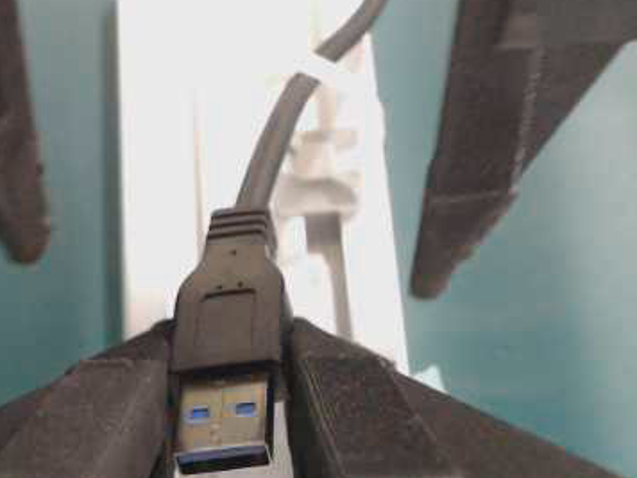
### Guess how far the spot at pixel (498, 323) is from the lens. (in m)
0.265

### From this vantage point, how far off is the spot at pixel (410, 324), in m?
0.266

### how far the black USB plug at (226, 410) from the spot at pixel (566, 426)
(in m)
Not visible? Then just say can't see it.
0.146

